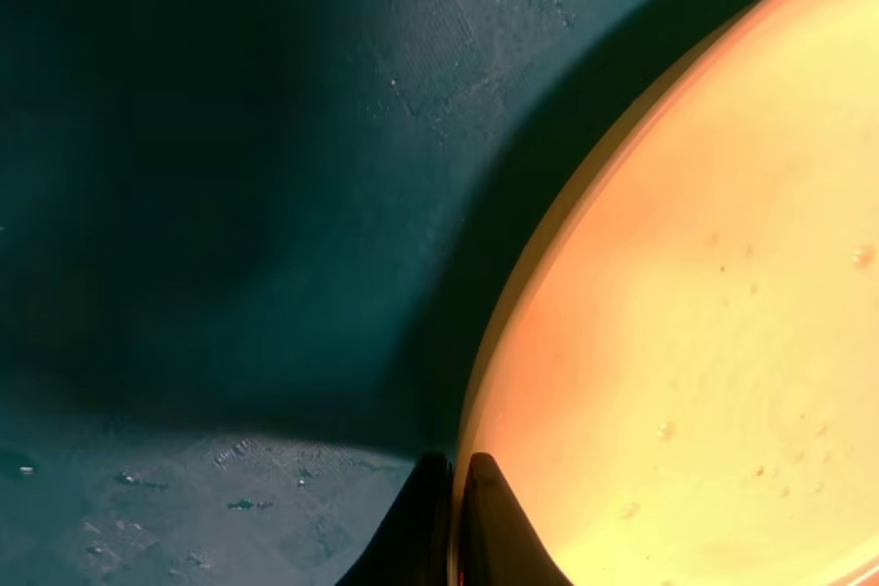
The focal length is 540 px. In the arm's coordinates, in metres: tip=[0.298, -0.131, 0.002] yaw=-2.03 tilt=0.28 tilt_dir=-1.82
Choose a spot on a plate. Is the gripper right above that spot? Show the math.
Plate: at (721, 321)
Spot straight below the gripper: (441, 453)
Gap right in the image ≈ 0.056 m
Gap up in the image ≈ 0.021 m
Image right, in the arm's axes = (cos(yaw), sin(yaw)) = (cos(-2.03), sin(-2.03)) = (-0.443, -0.896)
Image up, in the arm's axes = (-sin(yaw), cos(yaw)) = (0.896, -0.443)
Move = gap right × image right + gap up × image up = 0.056 × (-0.443, -0.896) + 0.021 × (0.896, -0.443) = (-0.006, -0.059) m
Goal = tip + move = (0.298, -0.131) + (-0.006, -0.059) = (0.292, -0.190) m
Length of the move = √((-0.006)² + (-0.059)²) = 0.059 m
Lined up (within 0.02 m)? 0.059 ≥ 0.02, so no
